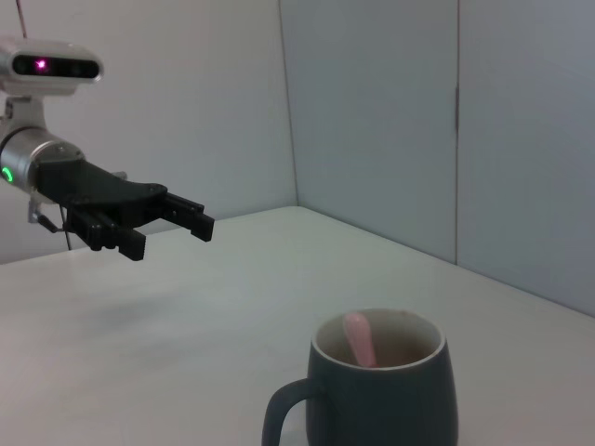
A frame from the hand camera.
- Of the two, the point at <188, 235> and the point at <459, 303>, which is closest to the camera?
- the point at <459, 303>
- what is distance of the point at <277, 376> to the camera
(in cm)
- 45.4cm
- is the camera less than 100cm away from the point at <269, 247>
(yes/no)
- yes
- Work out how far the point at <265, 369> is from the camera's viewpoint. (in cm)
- 46.4cm
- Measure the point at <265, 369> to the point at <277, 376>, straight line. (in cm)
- 1.5cm
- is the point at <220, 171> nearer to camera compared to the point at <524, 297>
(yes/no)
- no
